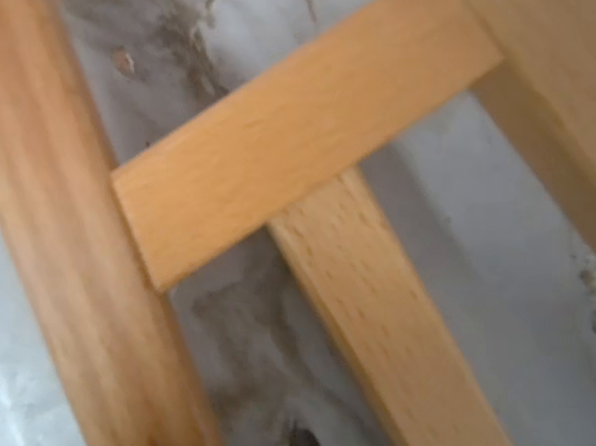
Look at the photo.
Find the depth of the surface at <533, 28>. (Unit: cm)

7.9 centimeters, roughly.

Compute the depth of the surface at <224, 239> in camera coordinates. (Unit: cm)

Maybe 7.0 centimeters.

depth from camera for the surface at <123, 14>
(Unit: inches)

It's about 3.7 inches away.

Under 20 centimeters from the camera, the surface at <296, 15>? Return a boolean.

True

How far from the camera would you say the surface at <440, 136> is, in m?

Maybe 0.111 meters.

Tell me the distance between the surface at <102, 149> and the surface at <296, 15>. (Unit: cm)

I'd say 5.7 centimeters.

